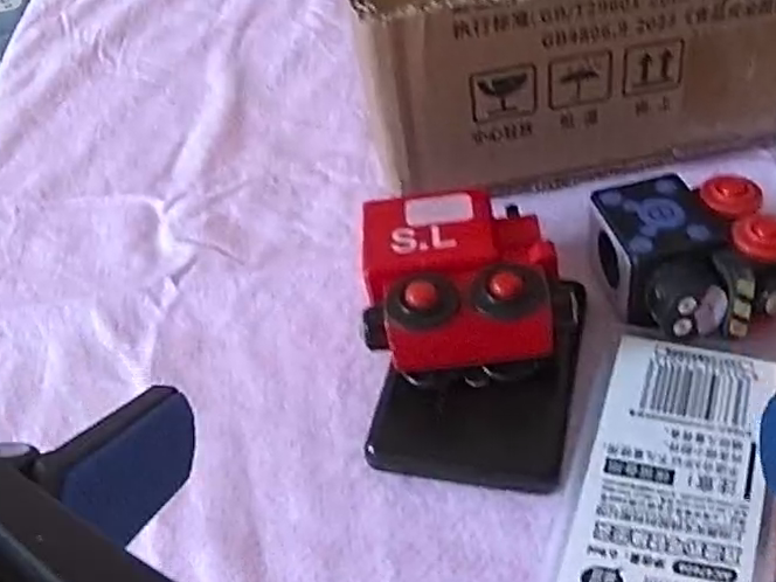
Quick check: width of the red toy at pixel [458, 282] in millimetres? Leave out the unit.
=> 48
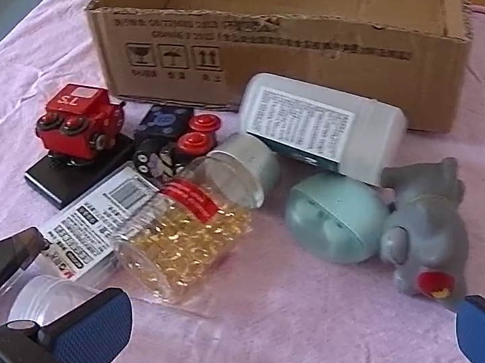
Quick check: width of the white bottle at pixel [340, 132] in millimetres? Leave out the unit.
=> 41
